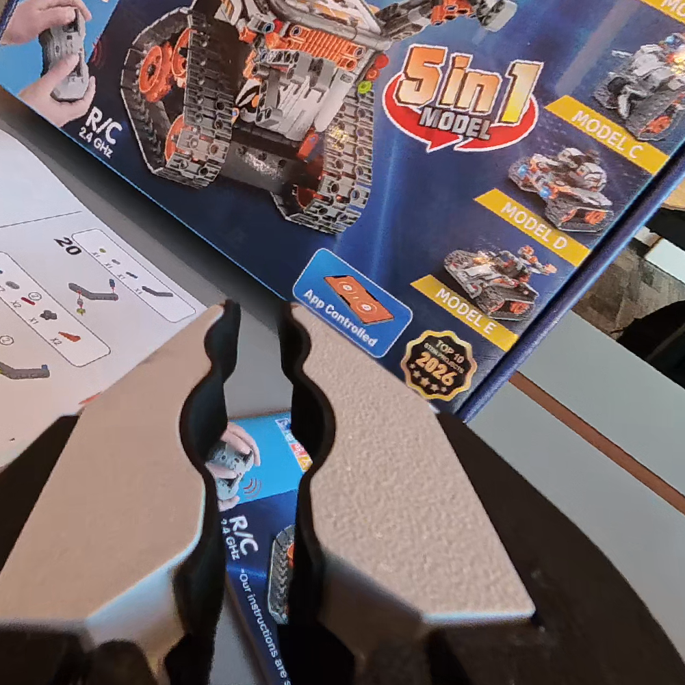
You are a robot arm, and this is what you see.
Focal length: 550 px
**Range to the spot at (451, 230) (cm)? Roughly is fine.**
~24 cm

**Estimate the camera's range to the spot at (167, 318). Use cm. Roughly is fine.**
~24 cm

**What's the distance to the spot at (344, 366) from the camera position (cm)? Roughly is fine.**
~11 cm

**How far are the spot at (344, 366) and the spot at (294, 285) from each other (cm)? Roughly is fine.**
~15 cm

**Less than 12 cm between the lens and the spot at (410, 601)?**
yes

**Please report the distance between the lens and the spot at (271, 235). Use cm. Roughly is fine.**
~26 cm

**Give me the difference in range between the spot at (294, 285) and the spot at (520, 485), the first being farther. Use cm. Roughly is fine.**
~17 cm

